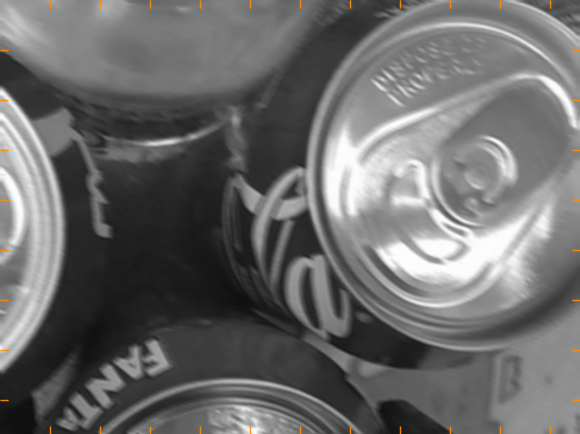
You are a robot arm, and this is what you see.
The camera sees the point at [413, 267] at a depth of 11.1cm.
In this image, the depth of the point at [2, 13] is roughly 10.7cm.
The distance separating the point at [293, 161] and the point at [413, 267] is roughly 2.4cm.
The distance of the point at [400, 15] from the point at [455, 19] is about 0.9cm.
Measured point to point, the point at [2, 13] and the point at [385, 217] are 6.3cm apart.
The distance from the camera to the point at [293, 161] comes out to 11.3cm.
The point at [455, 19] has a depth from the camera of 11.5cm.
